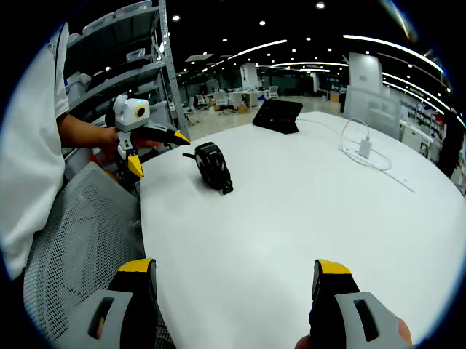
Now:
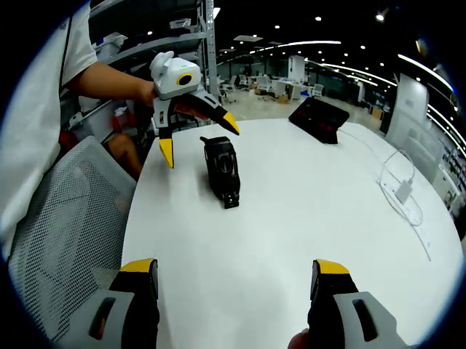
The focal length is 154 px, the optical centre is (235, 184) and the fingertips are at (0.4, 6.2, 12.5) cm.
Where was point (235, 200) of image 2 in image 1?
[229, 186]
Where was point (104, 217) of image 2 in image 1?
[116, 233]
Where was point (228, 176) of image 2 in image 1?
[220, 170]
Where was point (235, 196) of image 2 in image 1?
[228, 184]
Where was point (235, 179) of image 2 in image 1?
[225, 171]
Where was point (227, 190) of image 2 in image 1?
[221, 181]
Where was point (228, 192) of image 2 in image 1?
[223, 182]
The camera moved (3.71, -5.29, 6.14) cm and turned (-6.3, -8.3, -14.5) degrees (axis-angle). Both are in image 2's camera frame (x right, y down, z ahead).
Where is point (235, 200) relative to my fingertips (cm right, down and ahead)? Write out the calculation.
Match in image 1: (229, 186)
Lens distortion: small
Without the rotation = (229, 186) rotated by (6.3, 8.3, 14.5) degrees = (253, 170)
Parallax in y = 170 - 200 = -30 px
Pixels from centre = 170 - 184 = -14 px
Depth = (focal length * move down - pixels from centre * move ahead) / parallax = (154 * (-5.29) - (-14) * 6.14) / (-30) = (-814.66 - (-85.96)) / (-30) = -728.7 / (-30) = 24.3 cm
Right of the camera = (x - centre x) * depth / focal length = (235 - 235) * 24.3 / 154 = 0.0 cm
Down from the camera = (y - centre y) * depth / focal length = (200 - 184) * 24.3 / 154 = 2.5 cm
From the fingertips = (right, down, depth) - fingertips = (0.0, 2.5, 24.3) - (0.4, 6.2, 12.5) = (-0.4, -3.7, 11.8) cm
Between the fingers? no
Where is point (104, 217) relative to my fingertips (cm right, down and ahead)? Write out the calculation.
Match in image 1: (116, 233)
Lens distortion: too large to triangulate
Depth: about 20.9 cm
Right of the camera: about -24.9 cm
Down from the camera: about 6.3 cm
From the fingertips = (right, down, depth) - fingertips = (-24.9, 6.3, 20.9) - (0.4, 6.2, 12.5) = (-25.3, 0.1, 8.4) cm
Between the fingers? no
